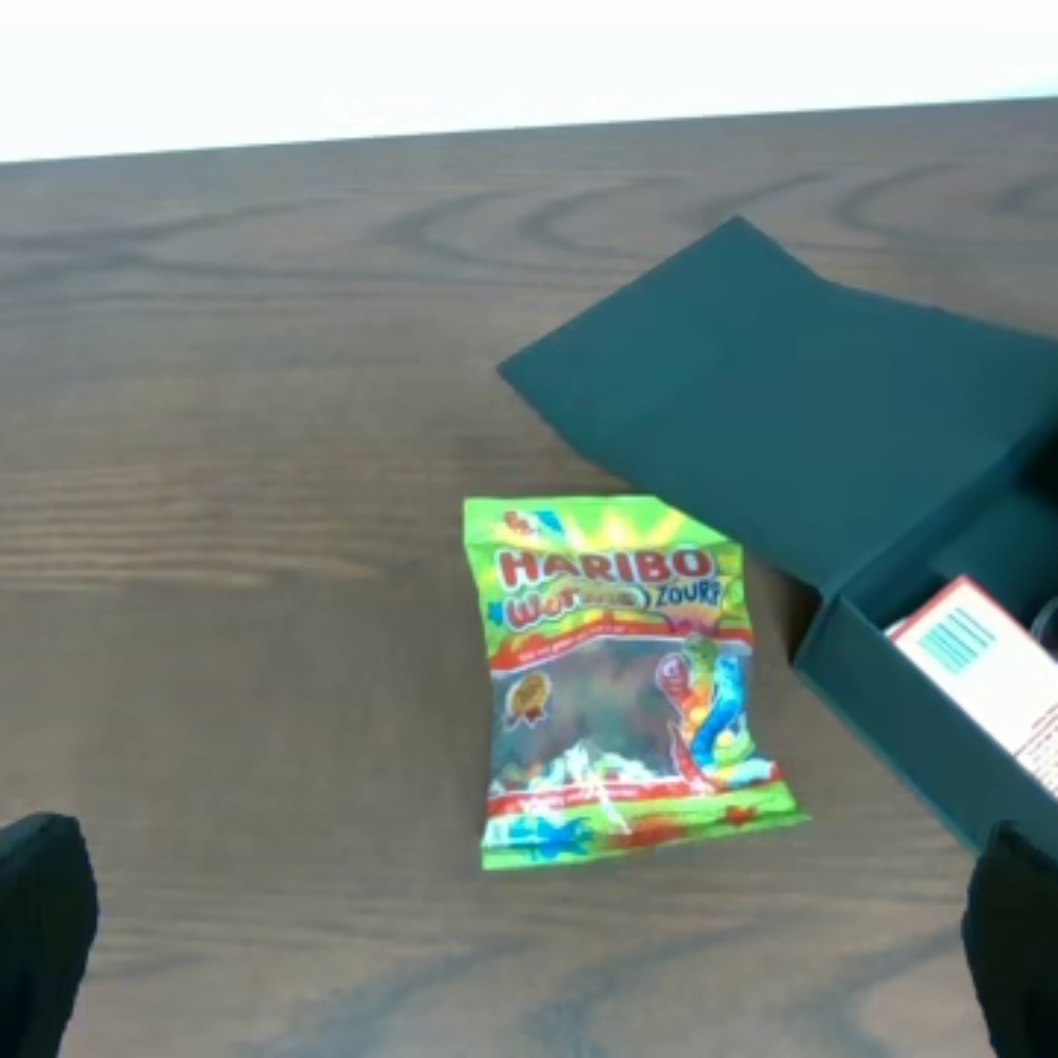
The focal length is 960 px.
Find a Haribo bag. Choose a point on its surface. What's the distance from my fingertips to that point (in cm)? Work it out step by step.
Where the fingertips would meet: pixel (511, 867), depth ≈ 9.5 cm
Haribo bag: pixel (627, 768), depth ≈ 41.4 cm
Forward = object depth - fingertip depth = 41.4 - 9.5 = 31.9 cm
Right of the fingertips ≈ 4.7 cm
Down from the fingertips ≈ 7.0 cm
Distance = √(forward² + right² + down²) = √(31.9² + 4.7² + 7.0²) = 33.0 cm
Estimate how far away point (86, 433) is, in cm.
55.3
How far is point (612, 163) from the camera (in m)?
0.643
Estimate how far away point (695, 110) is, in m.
0.664
